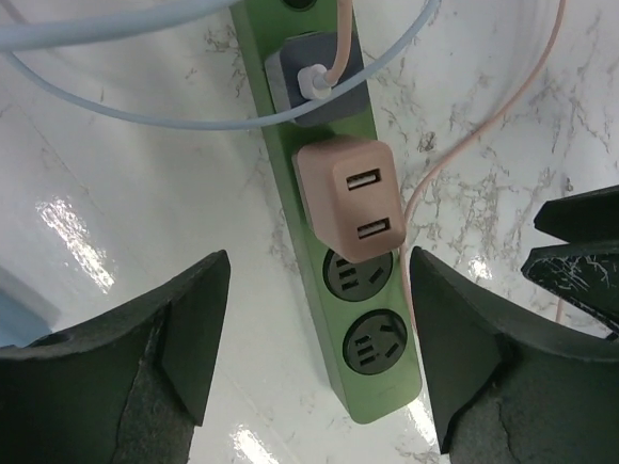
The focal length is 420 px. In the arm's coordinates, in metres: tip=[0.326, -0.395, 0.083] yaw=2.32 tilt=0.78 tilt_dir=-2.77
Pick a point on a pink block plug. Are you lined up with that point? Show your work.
Pink block plug: at (351, 208)
Going straight down, the gripper lands at: (272, 224)
Offset right in the picture ≈ 0.008 m
Offset up in the picture ≈ 0.021 m
Picture right, in the arm's axes = (cos(yaw), sin(yaw)) = (cos(2.32), sin(2.32)) = (-0.681, 0.732)
Picture up, in the arm's axes = (-sin(yaw), cos(yaw)) = (-0.732, -0.681)
Move = offset right × picture right + offset up × picture up = 0.008 × (-0.681, 0.732) + 0.021 × (-0.732, -0.681) = (-0.021, -0.008) m
New position = tip + move = (0.326, -0.395) + (-0.021, -0.008) = (0.305, -0.403) m
Distance to move = √((-0.021)² + (-0.008)²) = 0.022 m
Lined up (within 0.02 m)? 0.022 ≥ 0.02, so no
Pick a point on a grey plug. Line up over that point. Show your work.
Grey plug: at (315, 80)
Going straight down, the gripper lands at: (272, 224)
Offset right in the picture ≈ -0.004 m
Offset up in the picture ≈ 0.061 m
Picture right, in the arm's axes = (cos(yaw), sin(yaw)) = (cos(2.32), sin(2.32)) = (-0.681, 0.732)
Picture up, in the arm's axes = (-sin(yaw), cos(yaw)) = (-0.732, -0.681)
Move = offset right × picture right + offset up × picture up = -0.004 × (-0.681, 0.732) + 0.061 × (-0.732, -0.681) = (-0.042, -0.044) m
New position = tip + move = (0.326, -0.395) + (-0.042, -0.044) = (0.284, -0.439) m
Distance to move = √((-0.042)² + (-0.044)²) = 0.061 m
Lined up already (within 0.02 m)? 0.061 ≥ 0.02, so no
